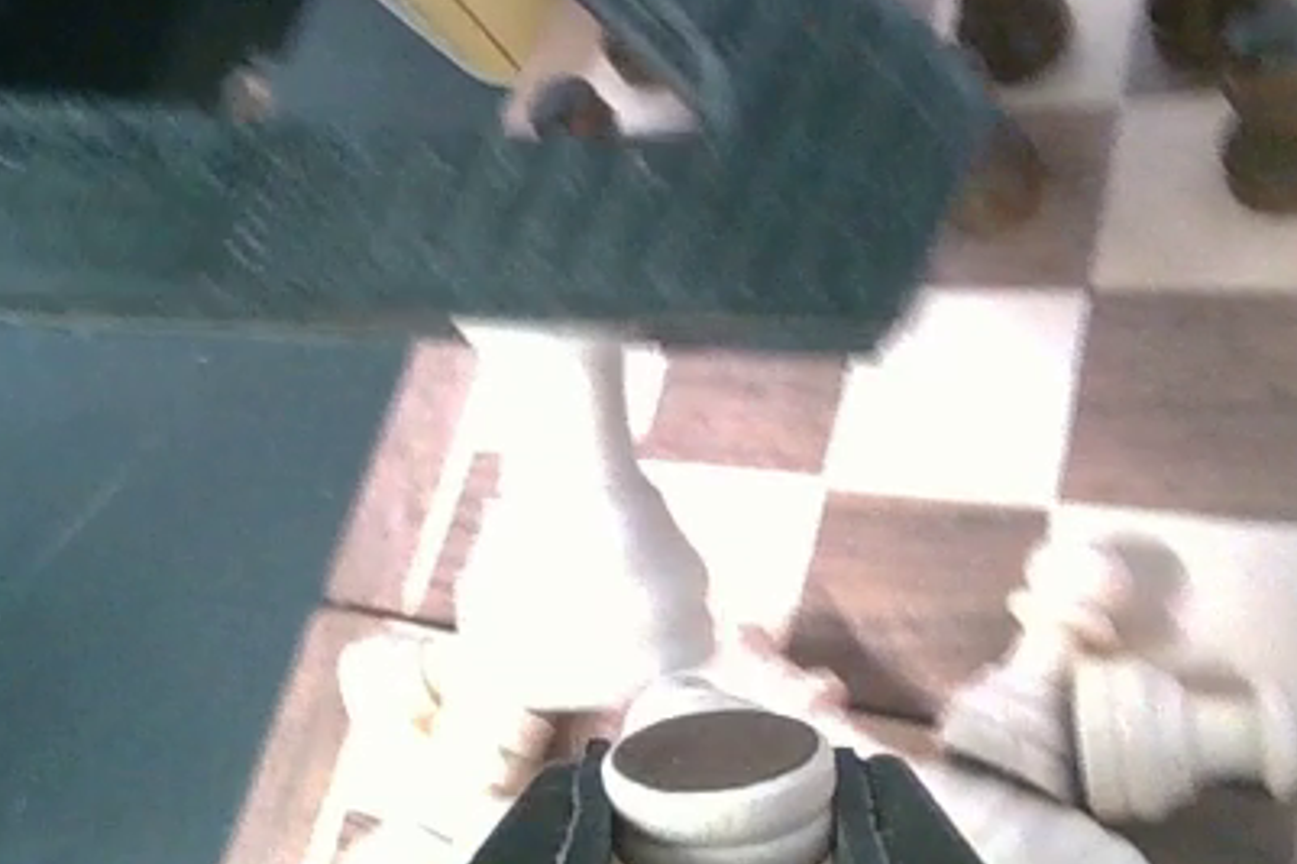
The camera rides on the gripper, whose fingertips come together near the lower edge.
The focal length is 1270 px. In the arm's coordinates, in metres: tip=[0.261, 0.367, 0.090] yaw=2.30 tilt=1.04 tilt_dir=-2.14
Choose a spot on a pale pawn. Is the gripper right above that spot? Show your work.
Pale pawn: at (1162, 739)
Going straight down, the gripper lands at: (722, 826)
Error right in the picture ~ 0.028 m
Error up in the picture ~ 0.014 m
Picture right, in the arm's axes = (cos(yaw), sin(yaw)) = (cos(2.30), sin(2.30)) = (-0.666, 0.746)
Picture up, in the arm's axes = (-sin(yaw), cos(yaw)) = (-0.746, -0.666)
Move = error right * picture right + error up * picture up = 0.028 * (-0.666, 0.746) + 0.014 * (-0.746, -0.666) = (-0.029, 0.012) m
Goal = tip + move = (0.261, 0.367) + (-0.029, 0.012) = (0.232, 0.379) m
Distance to move = sqrt((-0.029)**2 + 0.012**2) = 0.031 m
Lined up (within 0.02 m)? 0.031 >= 0.02, so no
